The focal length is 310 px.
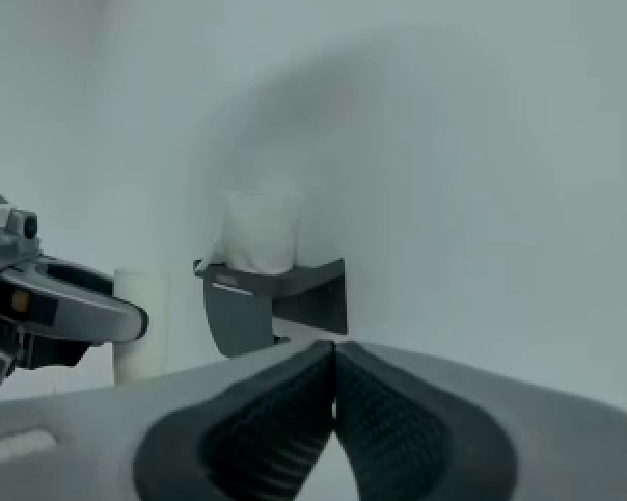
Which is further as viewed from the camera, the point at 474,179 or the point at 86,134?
the point at 86,134

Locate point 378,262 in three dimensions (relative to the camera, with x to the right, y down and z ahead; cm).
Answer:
(7.5, 1.5, 36.1)

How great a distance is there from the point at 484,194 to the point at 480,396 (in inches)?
10.00

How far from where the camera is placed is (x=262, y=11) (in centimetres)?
41.2

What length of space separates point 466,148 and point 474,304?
157mm

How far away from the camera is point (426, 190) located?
0.311 m

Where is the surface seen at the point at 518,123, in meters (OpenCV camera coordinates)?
(0.192, -0.112, 0.243)

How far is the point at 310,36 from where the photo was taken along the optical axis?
36.6 cm

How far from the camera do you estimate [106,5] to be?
2.927 ft

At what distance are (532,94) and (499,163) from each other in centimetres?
7.3

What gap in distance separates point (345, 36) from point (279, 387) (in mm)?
398

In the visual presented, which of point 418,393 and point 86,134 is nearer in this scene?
point 418,393

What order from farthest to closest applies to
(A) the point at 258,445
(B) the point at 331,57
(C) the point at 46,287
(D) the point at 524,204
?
(B) the point at 331,57, (D) the point at 524,204, (C) the point at 46,287, (A) the point at 258,445

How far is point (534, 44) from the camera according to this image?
215 mm

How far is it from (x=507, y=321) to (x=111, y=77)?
47.11 inches

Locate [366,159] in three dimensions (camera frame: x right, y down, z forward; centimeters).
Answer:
(6.2, -10.5, 34.8)

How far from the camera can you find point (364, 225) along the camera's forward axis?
0.365m

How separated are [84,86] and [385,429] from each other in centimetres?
143.4

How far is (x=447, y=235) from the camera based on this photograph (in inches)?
12.05

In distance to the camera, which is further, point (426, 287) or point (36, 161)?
point (36, 161)

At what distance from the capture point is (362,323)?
1.273 ft

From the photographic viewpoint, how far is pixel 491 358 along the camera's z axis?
297 millimetres

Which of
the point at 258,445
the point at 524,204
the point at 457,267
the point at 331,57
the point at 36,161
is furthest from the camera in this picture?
the point at 36,161
